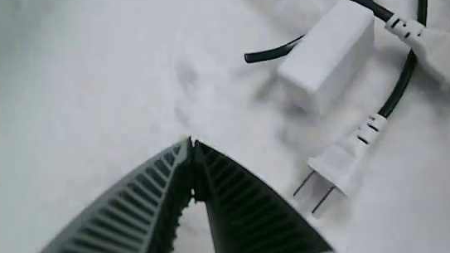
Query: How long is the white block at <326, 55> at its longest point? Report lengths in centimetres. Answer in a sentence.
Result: Taking its longest dimension, the white block at <326, 55> measures about 4.5 cm.
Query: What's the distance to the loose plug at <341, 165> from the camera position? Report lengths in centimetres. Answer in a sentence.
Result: From where the picture was taken, the loose plug at <341, 165> is about 15.0 cm away.
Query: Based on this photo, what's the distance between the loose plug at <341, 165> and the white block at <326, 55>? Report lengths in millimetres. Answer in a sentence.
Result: From the loose plug at <341, 165> to the white block at <326, 55> it is 45 mm.
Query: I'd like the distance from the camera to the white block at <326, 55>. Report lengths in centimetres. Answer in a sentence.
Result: From the lens, the white block at <326, 55> is about 14.0 cm away.
